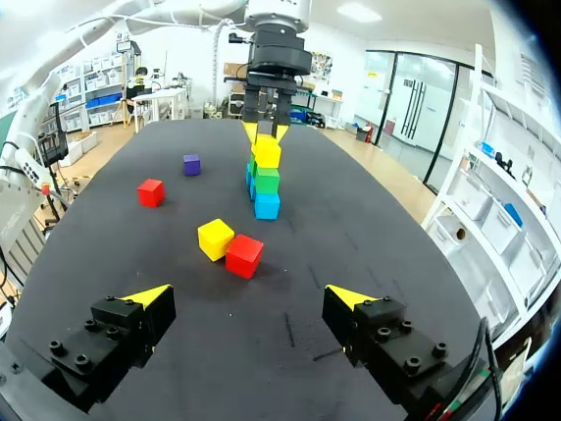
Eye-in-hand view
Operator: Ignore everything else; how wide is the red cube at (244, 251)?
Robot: That'd be about 0.034 m.
